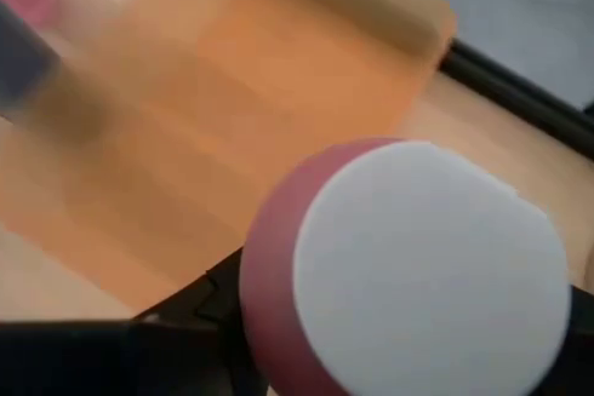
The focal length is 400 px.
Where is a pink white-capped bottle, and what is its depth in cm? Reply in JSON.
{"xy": [407, 269], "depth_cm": 5.5}
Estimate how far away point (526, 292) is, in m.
0.054
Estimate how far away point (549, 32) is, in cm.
136.3
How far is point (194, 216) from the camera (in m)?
0.272
